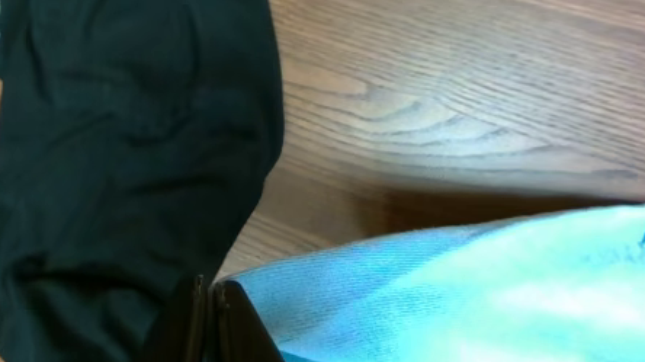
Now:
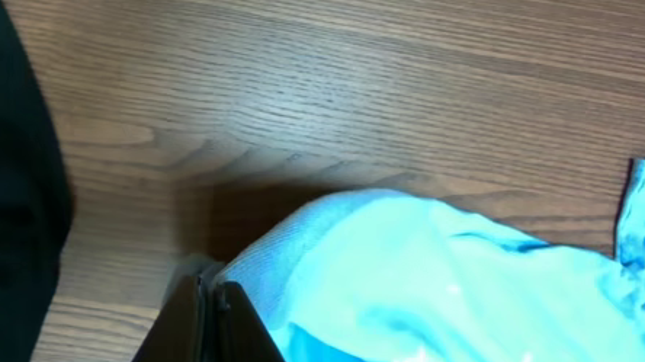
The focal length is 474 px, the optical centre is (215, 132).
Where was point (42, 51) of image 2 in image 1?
[283, 4]
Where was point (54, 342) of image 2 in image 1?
[245, 251]
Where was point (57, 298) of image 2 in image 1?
[255, 214]
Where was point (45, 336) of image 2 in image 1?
[239, 244]
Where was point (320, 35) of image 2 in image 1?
[550, 19]
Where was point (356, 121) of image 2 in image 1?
[576, 108]
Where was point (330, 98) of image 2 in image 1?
[550, 81]
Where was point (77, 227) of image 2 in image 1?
[284, 157]
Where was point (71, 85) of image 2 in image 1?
[302, 35]
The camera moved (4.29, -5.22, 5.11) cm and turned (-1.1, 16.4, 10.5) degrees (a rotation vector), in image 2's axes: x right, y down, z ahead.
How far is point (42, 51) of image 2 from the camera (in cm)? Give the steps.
Same point in image 1: (283, 4)
Lens distortion: small
With the camera's turn undone = (283, 4) rotated by (1.1, -16.4, -10.5) degrees = (121, -5)
Shift in x = 121 − 42 = 79 px
Pixels from centre = 121 − 215 = -94 px
Depth = (focal length × move right − pixels from centre × move ahead) / shift = (474 × 4.29 − (-94) × 5.11) / 79 = (2033.46 − (-480.34)) / 79 = 2513.8 / 79 = 31.8 cm
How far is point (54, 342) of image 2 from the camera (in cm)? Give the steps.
Same point in image 1: (245, 251)
Lens distortion: small
With the camera's turn undone = (245, 251) rotated by (1.1, -16.4, -10.5) degrees = (129, 248)
Shift in y = 248 − 342 = -94 px
Pixels from centre = 248 − 132 = 116 px
Depth = (focal length × move down − pixels from centre × move ahead) / shift = (474 × (-5.22) − 116 × 5.11) / (-94) = (-2474.28 − 592.76) / (-94) = -3067.04 / (-94) = 32.6 cm
